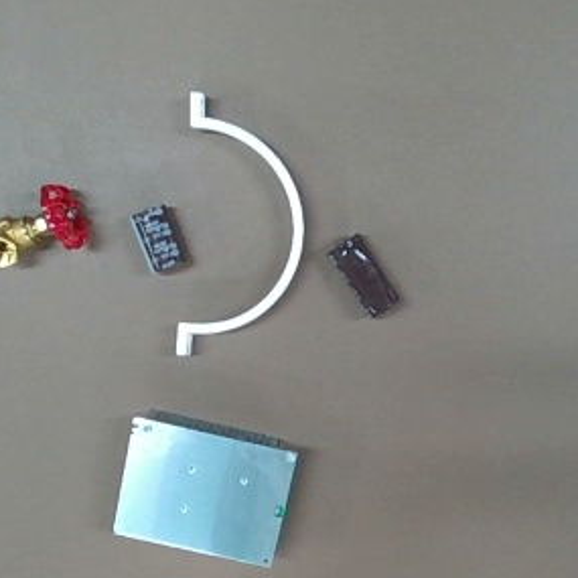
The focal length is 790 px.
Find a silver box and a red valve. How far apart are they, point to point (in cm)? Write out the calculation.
Silver box: at (205, 485), depth ≈ 61.9 cm
Red valve: at (61, 207), depth ≈ 57.9 cm
Difference across the image ≈ 23.3 cm
Depth difference = 61.9 - 57.9 = 4.0 cm
Straight-line distance = √(difference across the image² + depth difference²) = √(23.3² + 4.0²) = 23.6 cm
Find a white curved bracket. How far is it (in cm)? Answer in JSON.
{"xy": [189, 329], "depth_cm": 61.1}
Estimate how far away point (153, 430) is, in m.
0.61
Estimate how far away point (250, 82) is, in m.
0.60
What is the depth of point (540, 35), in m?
0.59
